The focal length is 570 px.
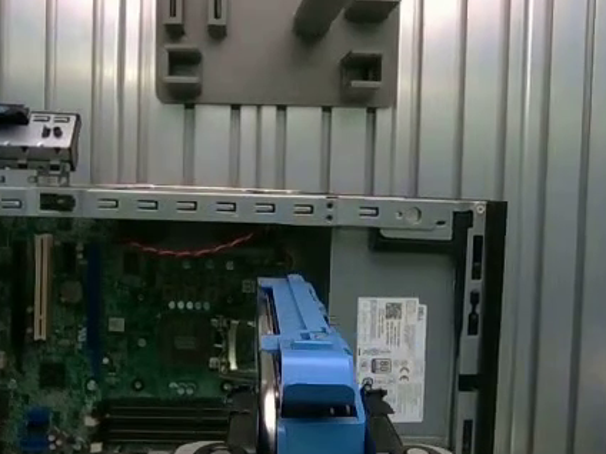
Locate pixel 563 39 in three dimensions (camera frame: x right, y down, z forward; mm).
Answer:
(236, -171, 522)

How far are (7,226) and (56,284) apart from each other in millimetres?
63

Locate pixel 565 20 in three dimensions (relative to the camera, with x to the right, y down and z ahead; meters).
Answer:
(0.237, -0.187, 0.521)

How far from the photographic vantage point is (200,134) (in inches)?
19.01

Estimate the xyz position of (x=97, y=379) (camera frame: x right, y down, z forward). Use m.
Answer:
(-0.174, 0.129, 0.471)

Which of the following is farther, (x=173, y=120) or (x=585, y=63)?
(x=585, y=63)

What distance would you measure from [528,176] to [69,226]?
0.406 metres

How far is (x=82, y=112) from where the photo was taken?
470mm

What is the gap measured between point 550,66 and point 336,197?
31.0 cm

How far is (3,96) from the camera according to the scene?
0.461 meters

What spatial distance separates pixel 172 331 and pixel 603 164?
0.417 metres

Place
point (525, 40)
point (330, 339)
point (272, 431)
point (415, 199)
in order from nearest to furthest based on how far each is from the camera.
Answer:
point (272, 431) < point (330, 339) < point (415, 199) < point (525, 40)

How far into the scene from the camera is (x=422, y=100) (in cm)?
50.7

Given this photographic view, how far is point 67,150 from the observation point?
34.1cm

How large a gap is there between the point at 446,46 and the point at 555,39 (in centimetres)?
10.2

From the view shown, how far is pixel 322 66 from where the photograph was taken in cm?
48.7

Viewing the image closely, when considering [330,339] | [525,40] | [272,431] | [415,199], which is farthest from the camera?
[525,40]

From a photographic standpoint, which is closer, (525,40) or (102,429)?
(102,429)

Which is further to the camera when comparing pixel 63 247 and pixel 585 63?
pixel 585 63

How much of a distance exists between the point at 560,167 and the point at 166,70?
36.1 centimetres

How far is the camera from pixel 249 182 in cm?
49.1

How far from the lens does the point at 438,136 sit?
1.678 feet

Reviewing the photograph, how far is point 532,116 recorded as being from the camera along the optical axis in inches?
20.54
